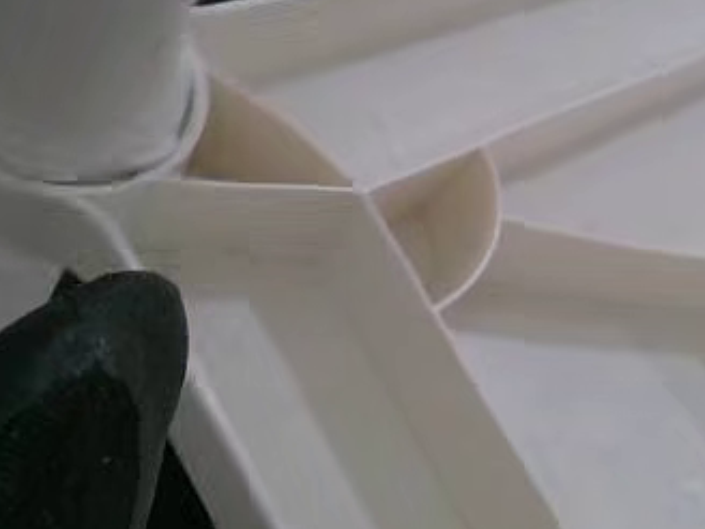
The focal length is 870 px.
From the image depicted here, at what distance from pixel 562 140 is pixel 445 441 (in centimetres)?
8.9

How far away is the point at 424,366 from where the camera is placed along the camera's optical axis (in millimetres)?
163

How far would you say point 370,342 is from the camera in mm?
169

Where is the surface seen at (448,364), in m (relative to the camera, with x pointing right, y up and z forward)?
(0.017, -0.018, 0.160)

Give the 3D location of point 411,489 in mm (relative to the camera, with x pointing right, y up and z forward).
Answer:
(11, -41, 164)

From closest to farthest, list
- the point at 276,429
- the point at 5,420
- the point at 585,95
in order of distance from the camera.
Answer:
1. the point at 5,420
2. the point at 276,429
3. the point at 585,95

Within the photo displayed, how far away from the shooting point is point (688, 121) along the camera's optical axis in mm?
241

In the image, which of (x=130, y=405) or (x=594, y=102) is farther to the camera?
(x=594, y=102)

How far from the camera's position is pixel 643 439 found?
189 millimetres

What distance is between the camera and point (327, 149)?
0.588 ft

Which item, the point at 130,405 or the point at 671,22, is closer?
the point at 130,405

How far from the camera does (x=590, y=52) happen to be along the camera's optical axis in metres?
0.229

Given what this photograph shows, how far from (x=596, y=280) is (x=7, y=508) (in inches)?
6.09

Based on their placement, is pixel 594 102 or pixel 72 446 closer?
pixel 72 446

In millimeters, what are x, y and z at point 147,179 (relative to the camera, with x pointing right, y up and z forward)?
(-35, 15, 148)

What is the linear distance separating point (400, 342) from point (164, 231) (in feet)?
0.158

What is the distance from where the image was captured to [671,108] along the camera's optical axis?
23.9 cm

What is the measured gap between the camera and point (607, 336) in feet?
0.642

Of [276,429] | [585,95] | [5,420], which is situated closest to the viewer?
[5,420]

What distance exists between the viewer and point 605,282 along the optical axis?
0.197m

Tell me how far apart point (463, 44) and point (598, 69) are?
0.039 meters

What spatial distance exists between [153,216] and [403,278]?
0.046 meters

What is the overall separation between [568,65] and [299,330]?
0.109 m
